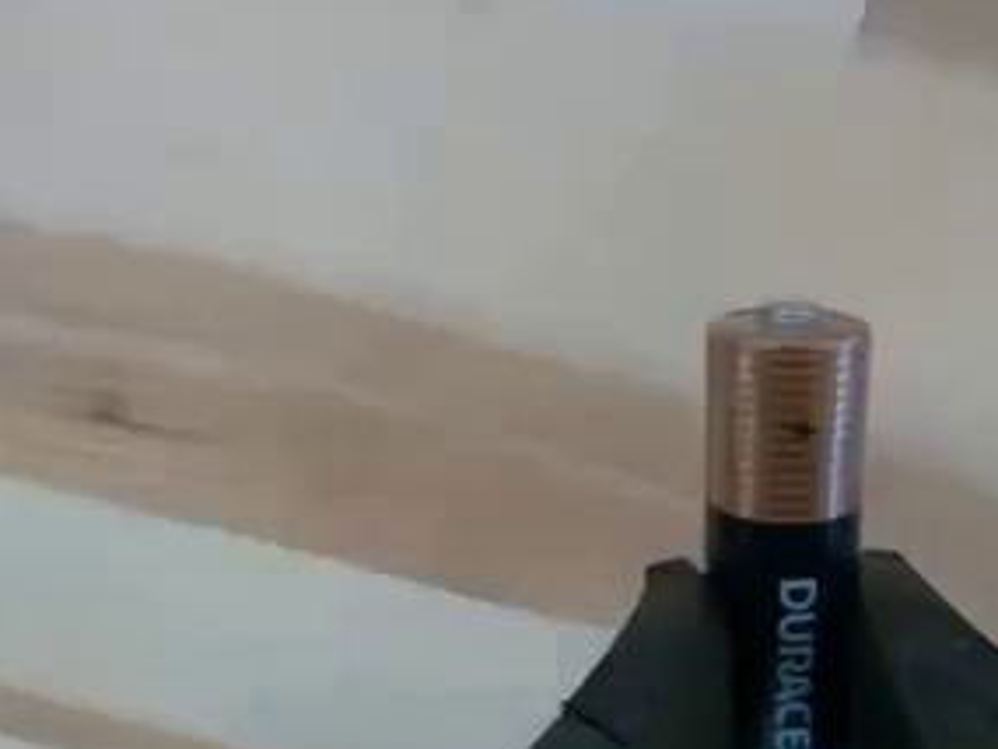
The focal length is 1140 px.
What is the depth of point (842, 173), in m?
0.157
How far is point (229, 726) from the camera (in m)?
0.180
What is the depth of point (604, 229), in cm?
16.0
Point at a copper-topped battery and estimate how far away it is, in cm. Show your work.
Pixel: (789, 348)
Edge pixels: (789, 302), (789, 523)
Apparent size = 523 - 302 = 221 px
Actual size: about 1.9 cm
Depth = focal length * actual size / apparent size = 1140 * 1.9 / 221 = 9.8 cm
